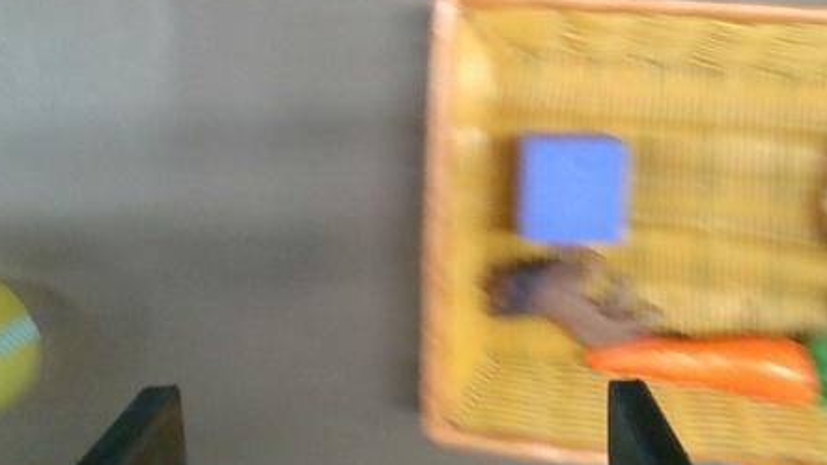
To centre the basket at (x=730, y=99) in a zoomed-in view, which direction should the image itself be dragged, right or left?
left
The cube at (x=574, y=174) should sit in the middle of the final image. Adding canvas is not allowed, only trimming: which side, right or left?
left
